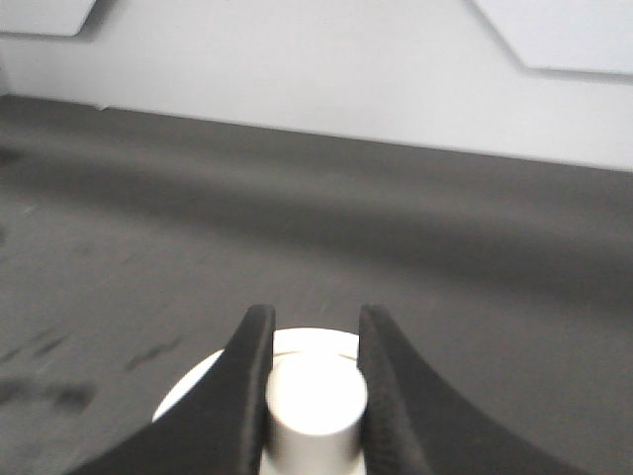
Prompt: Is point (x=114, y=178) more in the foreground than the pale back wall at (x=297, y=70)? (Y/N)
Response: Y

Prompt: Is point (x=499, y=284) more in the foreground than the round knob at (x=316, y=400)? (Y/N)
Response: N

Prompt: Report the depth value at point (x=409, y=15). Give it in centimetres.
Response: Point (x=409, y=15) sits about 66.6cm away.

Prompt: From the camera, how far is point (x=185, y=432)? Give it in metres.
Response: Roughly 0.067m.

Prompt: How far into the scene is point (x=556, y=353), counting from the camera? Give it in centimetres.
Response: 36.6cm or so.

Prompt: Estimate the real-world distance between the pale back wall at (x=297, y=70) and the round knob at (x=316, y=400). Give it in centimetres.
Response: They're about 71.2cm apart.

